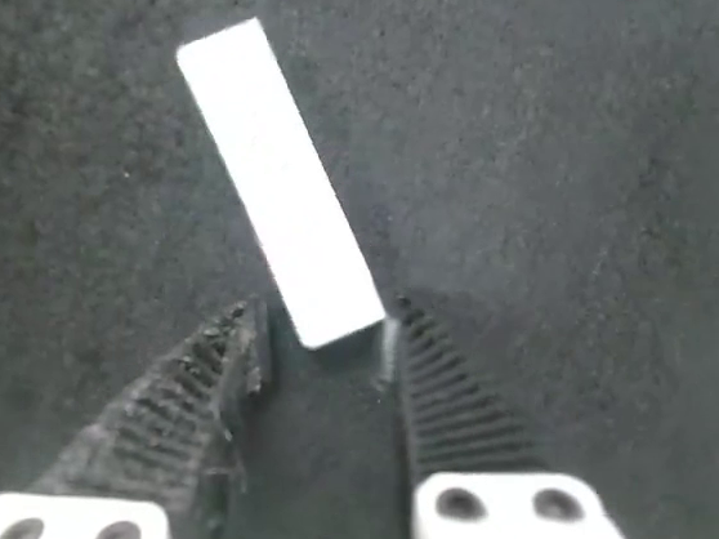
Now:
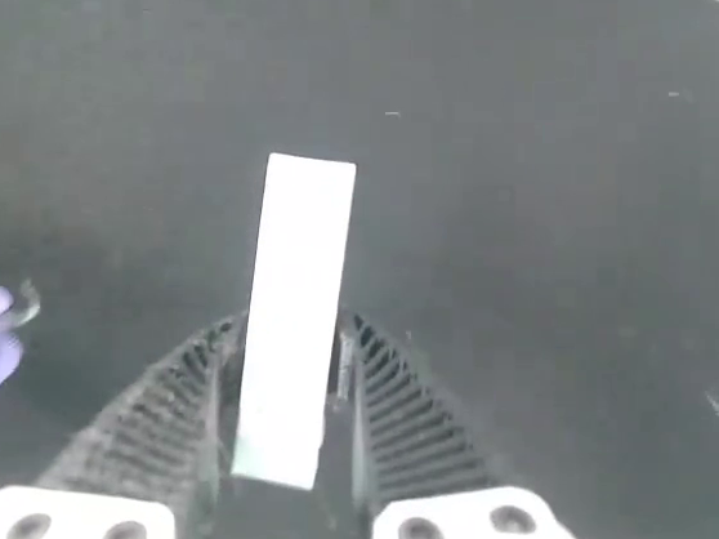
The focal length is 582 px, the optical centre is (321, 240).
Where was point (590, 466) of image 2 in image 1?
out of view
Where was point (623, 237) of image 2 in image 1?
out of view
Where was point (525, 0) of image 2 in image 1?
out of view
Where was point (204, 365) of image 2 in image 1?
on the gripper
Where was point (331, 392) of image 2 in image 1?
moved
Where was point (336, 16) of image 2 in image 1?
out of view
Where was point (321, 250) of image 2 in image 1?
moved
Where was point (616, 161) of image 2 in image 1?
out of view
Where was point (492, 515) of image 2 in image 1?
on the gripper
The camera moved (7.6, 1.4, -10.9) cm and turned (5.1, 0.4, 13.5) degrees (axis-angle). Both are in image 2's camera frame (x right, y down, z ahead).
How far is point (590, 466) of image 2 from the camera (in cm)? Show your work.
In image 1: out of view, so can't triangulate
Depth by eye ~ 24.9 cm
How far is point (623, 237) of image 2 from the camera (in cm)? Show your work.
In image 1: out of view, so can't triangulate
Depth by eye ~ 25.8 cm
